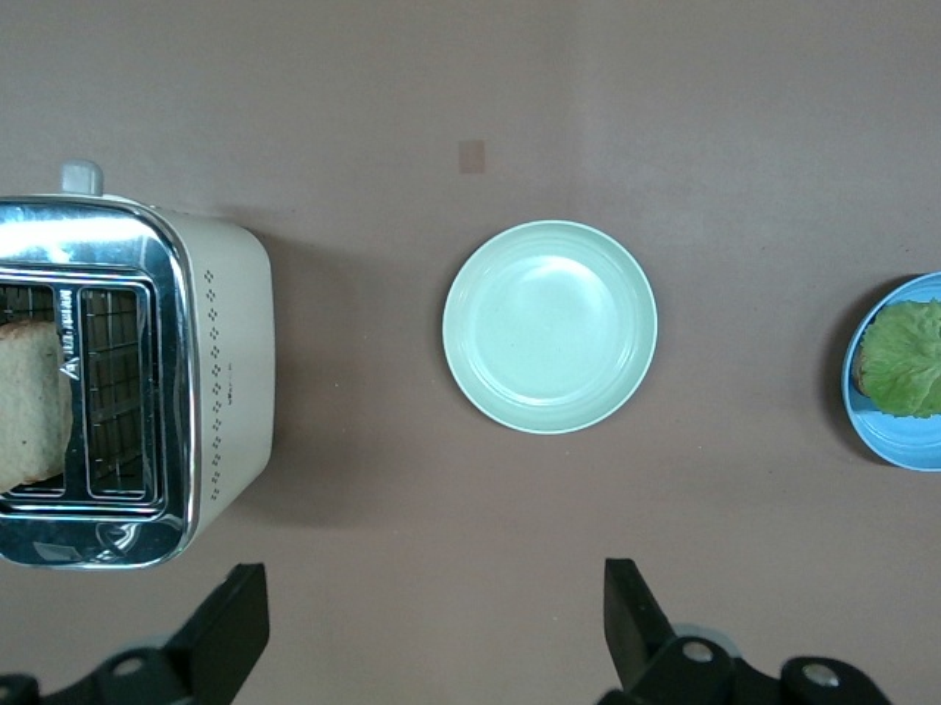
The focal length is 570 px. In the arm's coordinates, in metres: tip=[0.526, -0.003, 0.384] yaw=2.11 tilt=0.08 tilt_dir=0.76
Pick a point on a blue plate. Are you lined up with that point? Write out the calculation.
Blue plate: pixel (550, 312)
Where the gripper would land: (457, 359)
Error right in the picture: about 0.090 m
Error up in the picture: about 0.042 m
Picture right, in the arm's axes = (cos(yaw), sin(yaw)) = (cos(2.11), sin(2.11)) = (-0.513, 0.858)
Picture up, in the arm's axes = (-sin(yaw), cos(yaw)) = (-0.858, -0.513)
Move = error right * picture right + error up * picture up = 0.090 * (-0.513, 0.858) + 0.042 * (-0.858, -0.513) = (-0.082, 0.056) m
Target = tip + move = (0.526, -0.003) + (-0.082, 0.056) = (0.444, 0.053) m
Distance to move = sqrt((-0.082)^2 + 0.056^2) = 0.099 m
Lined up (within 0.02 m)? 0.099 >= 0.02, so no
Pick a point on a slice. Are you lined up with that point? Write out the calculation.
Slice: pixel (34, 388)
Where the gripper would land: (457, 359)
Error right in the picture: about -0.267 m
Error up in the picture: about 0.017 m (measured parallel to the ground, though from here the point appears below the landing spot)
Picture right, in the arm's axes = (cos(yaw), sin(yaw)) = (cos(2.11), sin(2.11)) = (-0.513, 0.858)
Picture up, in the arm's axes = (-sin(yaw), cos(yaw)) = (-0.858, -0.513)
Move = error right * picture right + error up * picture up = -0.267 * (-0.513, 0.858) + 0.017 * (-0.858, -0.513) = (0.122, -0.238) m
Target = tip + move = (0.526, -0.003) + (0.122, -0.238) = (0.648, -0.241) m
Distance to move = sqrt(0.122^2 + (-0.238)^2) = 0.267 m
Lined up (within 0.02 m)? 0.267 >= 0.02, so no
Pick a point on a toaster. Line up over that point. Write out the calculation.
Toaster: pixel (155, 294)
Where the gripper would land: (457, 359)
Error right in the picture: about -0.185 m
Error up in the picture: about 0.074 m
Picture right, in the arm's axes = (cos(yaw), sin(yaw)) = (cos(2.11), sin(2.11)) = (-0.513, 0.858)
Picture up, in the arm's axes = (-sin(yaw), cos(yaw)) = (-0.858, -0.513)
Move = error right * picture right + error up * picture up = -0.185 * (-0.513, 0.858) + 0.074 * (-0.858, -0.513) = (0.031, -0.197) m
Target = tip + move = (0.526, -0.003) + (0.031, -0.197) = (0.557, -0.200) m
Distance to move = sqrt(0.031^2 + (-0.197)^2) = 0.199 m
Lined up to begin with (within 0.02 m)? 0.199 >= 0.02, so no
